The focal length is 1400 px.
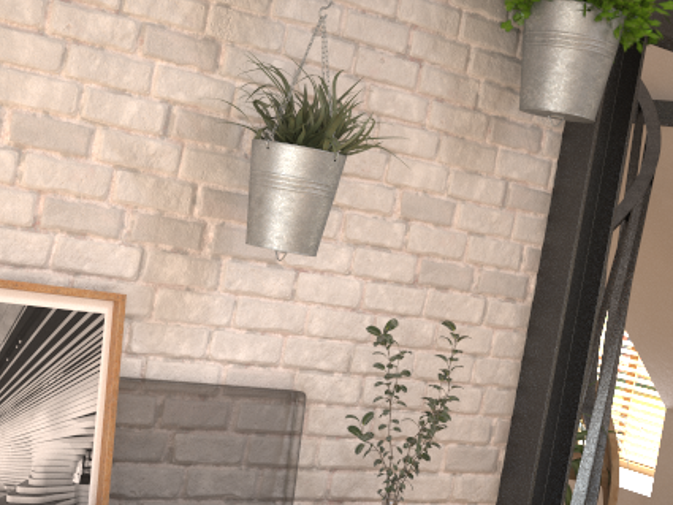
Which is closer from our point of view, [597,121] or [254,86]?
[254,86]

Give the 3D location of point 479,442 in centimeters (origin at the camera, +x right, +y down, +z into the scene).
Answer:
(34, 46, 345)

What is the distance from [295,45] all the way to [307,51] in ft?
0.69

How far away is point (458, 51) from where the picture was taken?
3.21 metres

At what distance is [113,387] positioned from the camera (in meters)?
2.62

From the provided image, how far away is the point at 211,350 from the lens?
2.87 m

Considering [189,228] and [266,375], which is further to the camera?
[266,375]

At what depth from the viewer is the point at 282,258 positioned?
2719mm

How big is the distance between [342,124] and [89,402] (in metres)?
0.71

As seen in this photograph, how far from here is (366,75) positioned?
304cm

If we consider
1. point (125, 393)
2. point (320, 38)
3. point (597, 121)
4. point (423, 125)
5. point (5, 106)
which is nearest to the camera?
point (5, 106)

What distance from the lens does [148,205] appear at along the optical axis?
2712 mm

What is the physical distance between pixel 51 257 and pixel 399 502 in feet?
3.71

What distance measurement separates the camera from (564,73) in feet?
10.2

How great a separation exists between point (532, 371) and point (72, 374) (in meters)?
1.32

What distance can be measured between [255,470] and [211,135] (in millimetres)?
715

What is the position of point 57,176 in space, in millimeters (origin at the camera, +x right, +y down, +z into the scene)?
(-516, -141, 2570)

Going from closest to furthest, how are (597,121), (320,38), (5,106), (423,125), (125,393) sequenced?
(5,106)
(125,393)
(320,38)
(423,125)
(597,121)

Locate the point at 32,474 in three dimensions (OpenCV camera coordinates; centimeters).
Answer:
(-55, 40, 252)

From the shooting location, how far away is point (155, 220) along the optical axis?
2731 mm

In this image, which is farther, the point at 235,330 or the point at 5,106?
the point at 235,330

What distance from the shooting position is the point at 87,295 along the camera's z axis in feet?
8.48

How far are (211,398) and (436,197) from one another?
0.74m
